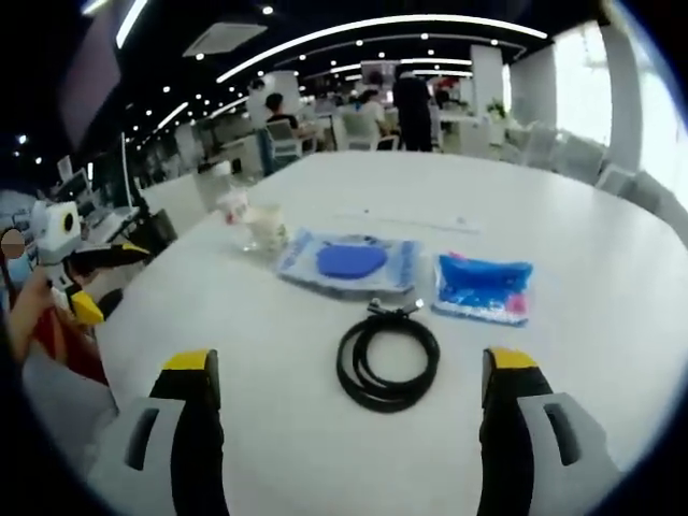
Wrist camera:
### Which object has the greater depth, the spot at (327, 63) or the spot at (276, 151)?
the spot at (327, 63)

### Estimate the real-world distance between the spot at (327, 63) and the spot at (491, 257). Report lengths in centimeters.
588 centimetres

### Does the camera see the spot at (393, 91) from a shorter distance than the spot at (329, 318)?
no

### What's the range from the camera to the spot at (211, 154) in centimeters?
418 centimetres

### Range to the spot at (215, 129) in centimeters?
407 centimetres

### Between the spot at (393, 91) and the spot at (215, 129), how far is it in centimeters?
429 centimetres

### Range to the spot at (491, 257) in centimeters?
31 centimetres

